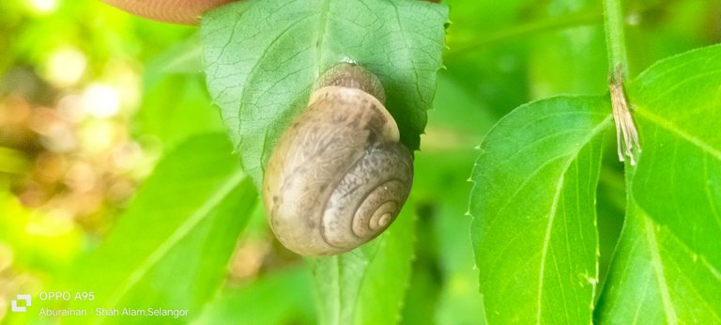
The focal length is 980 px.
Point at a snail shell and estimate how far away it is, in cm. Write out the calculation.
Position in the image: (338, 167)
Endpoints: (312, 254), (368, 71)
Apparent span = √((368 - 312)² + (254 - 71)²) = 191 px
Physical span ≈ 1.6 cm
Depth = focal length · physical span / apparent span = 980 · 1.6 / 191 = 8.2 cm
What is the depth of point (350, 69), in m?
0.084
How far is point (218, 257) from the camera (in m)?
0.106
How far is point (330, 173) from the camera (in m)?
0.082
